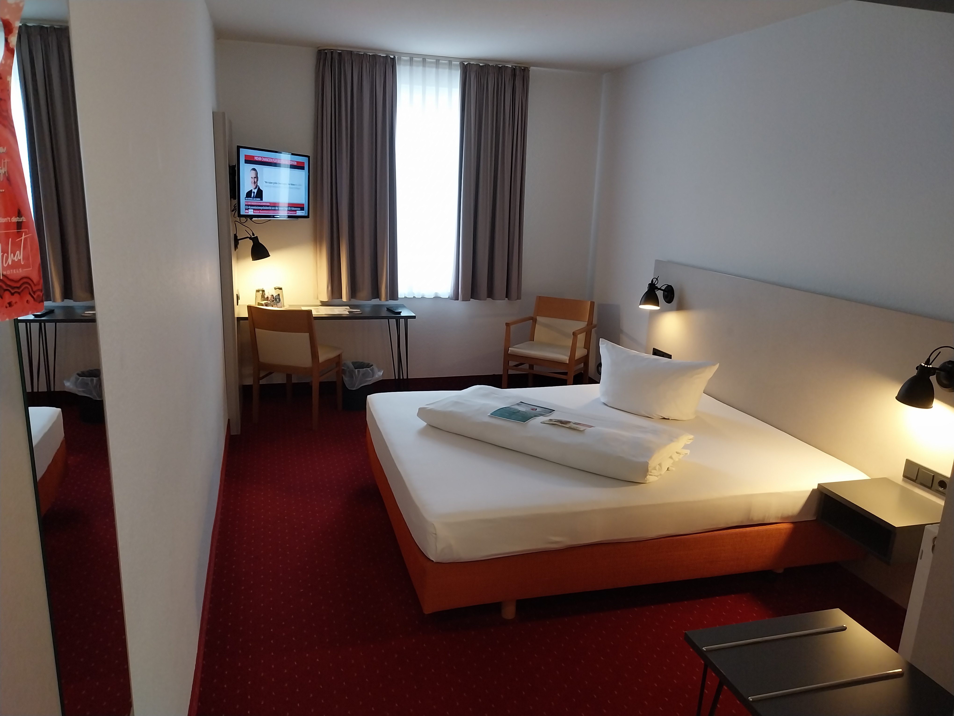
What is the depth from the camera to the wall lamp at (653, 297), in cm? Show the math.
Edge pixels: (641, 297), (674, 297)
Actual size parallel to the image plane ~ 21.8 cm
Size in pixels = 674 - 641 = 33 px
Focal length ~ 720 px
Distance = focal length * actual size / size in pixels = 720 * 21.8 / 33 = 475.6 cm
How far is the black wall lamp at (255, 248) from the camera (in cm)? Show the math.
Edge pixels: (234, 235), (268, 257)
Actual size parallel to the image plane ~ 27.1 cm
Size in pixels = sqrt((268 - 234)**2 + (257 - 235)**2) = 40 px
Distance = focal length * actual size / size in pixels = 720 * 27.1 / 40 = 487.8 cm
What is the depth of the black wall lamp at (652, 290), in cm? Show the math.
Edge pixels: (657, 277), (641, 308)
Actual size parallel to the image plane ~ 22.8 cm
Size in pixels = sqrt((657 - 641)**2 + (308 - 277)**2) = 35 px
Distance = focal length * actual size / size in pixels = 720 * 22.8 / 35 = 469.0 cm
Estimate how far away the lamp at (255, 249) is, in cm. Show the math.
Edge pixels: (235, 234), (268, 257)
Actual size parallel to the image plane ~ 27.2 cm
Size in pixels = sqrt((268 - 235)**2 + (257 - 234)**2) = 40 px
Distance = focal length * actual size / size in pixels = 720 * 27.2 / 40 = 489.6 cm
